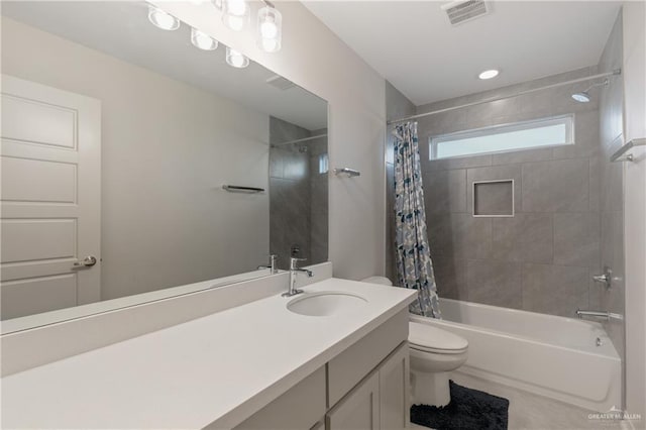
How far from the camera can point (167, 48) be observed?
1.01 metres

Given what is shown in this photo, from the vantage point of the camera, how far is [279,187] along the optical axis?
150cm

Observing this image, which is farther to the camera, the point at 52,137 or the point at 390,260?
the point at 390,260

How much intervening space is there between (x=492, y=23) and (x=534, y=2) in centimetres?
22

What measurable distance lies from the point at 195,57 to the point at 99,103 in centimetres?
42

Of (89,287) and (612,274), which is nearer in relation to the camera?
(89,287)

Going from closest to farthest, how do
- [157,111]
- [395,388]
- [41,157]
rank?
[41,157]
[157,111]
[395,388]

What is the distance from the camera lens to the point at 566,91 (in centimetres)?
229

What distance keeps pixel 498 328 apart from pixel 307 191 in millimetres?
2200

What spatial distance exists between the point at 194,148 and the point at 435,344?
1626mm

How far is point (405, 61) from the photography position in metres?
2.18

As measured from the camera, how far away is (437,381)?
171 cm

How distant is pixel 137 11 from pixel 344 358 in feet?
4.37

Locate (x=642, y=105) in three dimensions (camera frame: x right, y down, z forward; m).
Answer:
(1.50, -0.52, 1.31)

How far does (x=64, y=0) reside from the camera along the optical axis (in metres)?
0.79

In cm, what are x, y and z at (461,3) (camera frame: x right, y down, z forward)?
(78, -119, 157)

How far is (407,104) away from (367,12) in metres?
1.36

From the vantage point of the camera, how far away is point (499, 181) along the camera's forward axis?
8.45 feet

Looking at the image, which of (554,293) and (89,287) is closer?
(89,287)

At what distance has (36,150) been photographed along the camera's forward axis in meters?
0.72

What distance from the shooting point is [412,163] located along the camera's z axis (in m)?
2.48

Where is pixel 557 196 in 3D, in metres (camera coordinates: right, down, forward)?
(1.96, -0.16, 2.33)

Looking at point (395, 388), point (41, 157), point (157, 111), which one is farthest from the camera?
point (395, 388)
